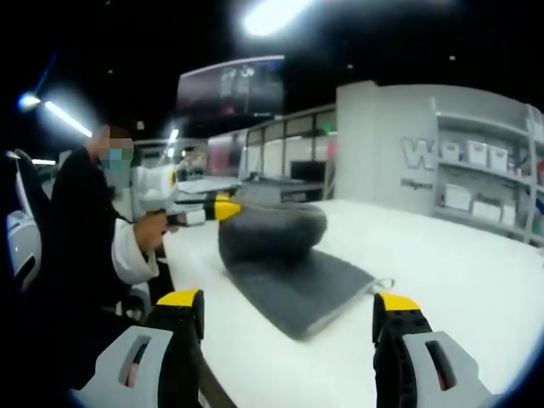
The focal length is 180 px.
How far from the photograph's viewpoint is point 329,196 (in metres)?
2.974

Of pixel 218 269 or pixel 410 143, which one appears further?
pixel 410 143

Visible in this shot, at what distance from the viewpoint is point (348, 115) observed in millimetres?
2531

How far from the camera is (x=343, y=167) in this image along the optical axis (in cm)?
275.4

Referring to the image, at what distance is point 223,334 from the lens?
17.7 centimetres

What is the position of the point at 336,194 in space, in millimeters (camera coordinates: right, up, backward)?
(877, 299, -2924)

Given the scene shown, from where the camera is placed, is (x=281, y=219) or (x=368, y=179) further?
(x=368, y=179)

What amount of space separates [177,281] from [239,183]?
549 millimetres

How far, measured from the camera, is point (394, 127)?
2183 mm

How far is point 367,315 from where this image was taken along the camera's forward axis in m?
0.211

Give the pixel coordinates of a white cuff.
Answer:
(131,258)

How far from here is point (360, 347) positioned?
0.513ft

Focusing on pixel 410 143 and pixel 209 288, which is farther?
pixel 410 143

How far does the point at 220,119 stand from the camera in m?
0.742

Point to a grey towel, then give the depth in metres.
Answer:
(285, 263), 0.323 metres

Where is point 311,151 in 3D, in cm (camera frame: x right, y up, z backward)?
(64.0, 139.4, -396.6)

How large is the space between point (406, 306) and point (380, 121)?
3061 mm

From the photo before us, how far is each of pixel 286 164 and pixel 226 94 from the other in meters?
3.919

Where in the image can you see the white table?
(443, 272)

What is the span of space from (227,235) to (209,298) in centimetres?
11.8
